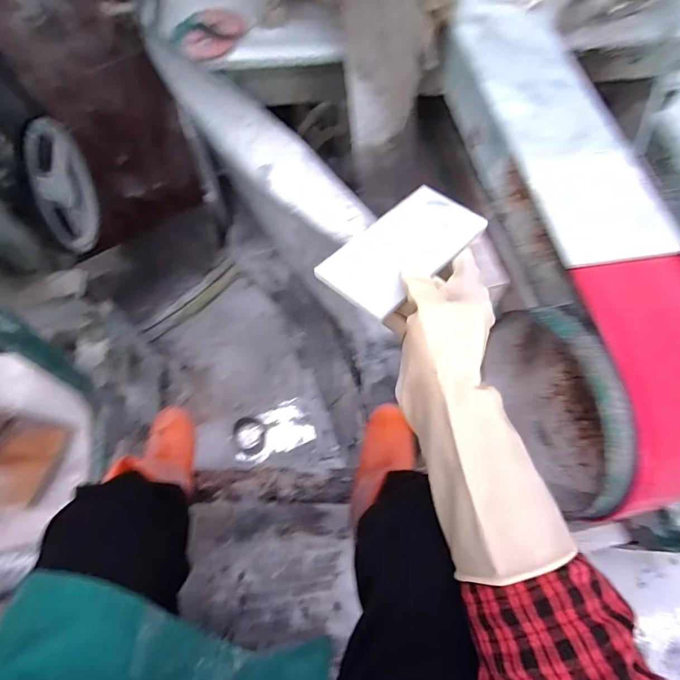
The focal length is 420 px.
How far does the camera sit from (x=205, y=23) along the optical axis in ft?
2.11

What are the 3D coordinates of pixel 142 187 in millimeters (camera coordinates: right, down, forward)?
(-562, -433, 1180)

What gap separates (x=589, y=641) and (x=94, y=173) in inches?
50.84

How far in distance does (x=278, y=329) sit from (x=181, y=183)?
521 mm

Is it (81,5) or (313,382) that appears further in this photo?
(313,382)

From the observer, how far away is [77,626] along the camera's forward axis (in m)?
0.30

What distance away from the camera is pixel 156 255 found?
1.25 m

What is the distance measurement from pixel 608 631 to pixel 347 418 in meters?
0.84

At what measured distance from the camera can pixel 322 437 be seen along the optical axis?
3.576 feet

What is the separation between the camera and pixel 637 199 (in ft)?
1.69

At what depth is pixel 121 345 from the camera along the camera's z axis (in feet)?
2.63

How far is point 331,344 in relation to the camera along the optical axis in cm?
103.4

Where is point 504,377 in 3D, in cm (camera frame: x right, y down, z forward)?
(26.0, 6.0, 65.9)

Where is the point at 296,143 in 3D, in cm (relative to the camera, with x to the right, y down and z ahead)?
(-6.4, -29.2, 61.9)

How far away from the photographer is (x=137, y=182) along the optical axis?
1165mm

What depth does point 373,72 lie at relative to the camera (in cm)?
61.9

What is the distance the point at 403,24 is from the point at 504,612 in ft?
2.22

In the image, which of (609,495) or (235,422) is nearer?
(609,495)

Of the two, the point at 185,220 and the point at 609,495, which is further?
the point at 185,220

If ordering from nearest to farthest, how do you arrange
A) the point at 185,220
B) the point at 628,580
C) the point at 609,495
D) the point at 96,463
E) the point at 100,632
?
the point at 100,632 < the point at 609,495 < the point at 96,463 < the point at 628,580 < the point at 185,220

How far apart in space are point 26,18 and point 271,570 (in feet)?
3.84

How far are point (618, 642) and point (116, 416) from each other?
0.79 metres

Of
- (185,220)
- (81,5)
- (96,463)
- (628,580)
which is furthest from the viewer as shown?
(185,220)
